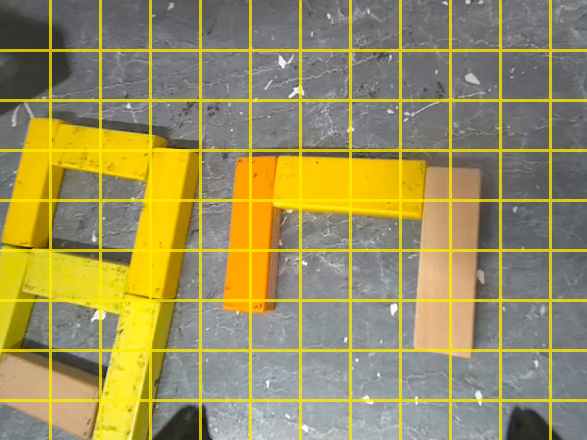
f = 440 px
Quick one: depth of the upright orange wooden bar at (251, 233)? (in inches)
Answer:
10.8 in
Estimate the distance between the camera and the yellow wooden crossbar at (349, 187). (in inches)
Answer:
9.8 in
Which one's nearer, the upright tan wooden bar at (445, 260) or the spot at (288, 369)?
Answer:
The upright tan wooden bar at (445, 260)
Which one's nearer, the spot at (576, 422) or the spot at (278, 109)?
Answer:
The spot at (576, 422)
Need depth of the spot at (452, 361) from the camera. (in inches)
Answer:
9.0 in
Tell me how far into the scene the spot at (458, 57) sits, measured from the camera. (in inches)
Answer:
9.5 in
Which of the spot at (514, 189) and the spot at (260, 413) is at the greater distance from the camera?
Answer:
The spot at (260, 413)
